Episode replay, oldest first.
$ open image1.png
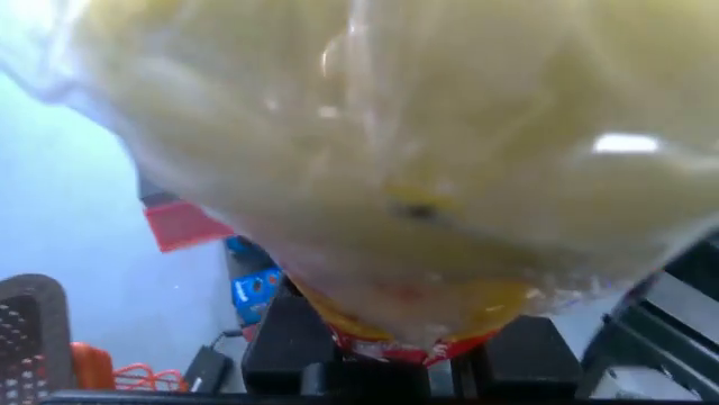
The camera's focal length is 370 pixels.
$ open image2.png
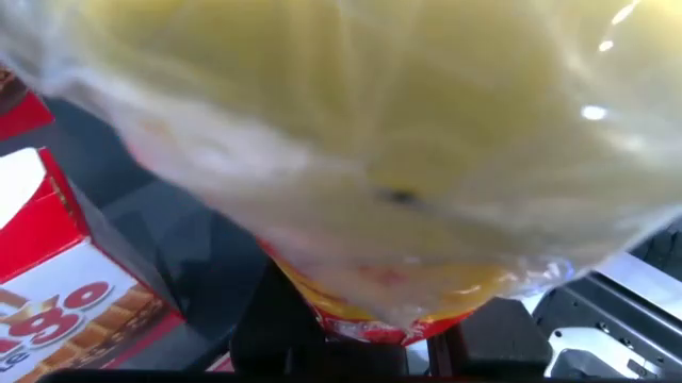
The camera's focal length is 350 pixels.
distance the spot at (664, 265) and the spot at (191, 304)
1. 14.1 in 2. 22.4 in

2. 22.4 in

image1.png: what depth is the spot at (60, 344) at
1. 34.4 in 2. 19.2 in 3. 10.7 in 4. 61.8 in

3. 10.7 in

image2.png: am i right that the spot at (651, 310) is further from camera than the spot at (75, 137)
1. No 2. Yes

2. Yes

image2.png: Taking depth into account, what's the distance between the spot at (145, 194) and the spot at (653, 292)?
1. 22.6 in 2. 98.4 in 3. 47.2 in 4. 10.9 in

1. 22.6 in

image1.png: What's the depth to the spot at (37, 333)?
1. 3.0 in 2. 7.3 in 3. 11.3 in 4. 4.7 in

3. 11.3 in

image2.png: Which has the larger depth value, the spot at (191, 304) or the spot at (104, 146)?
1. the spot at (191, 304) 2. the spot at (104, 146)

2. the spot at (104, 146)

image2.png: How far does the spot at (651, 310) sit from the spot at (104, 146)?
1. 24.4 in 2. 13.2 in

1. 24.4 in

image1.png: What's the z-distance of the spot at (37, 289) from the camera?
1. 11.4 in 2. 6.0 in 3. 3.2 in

1. 11.4 in

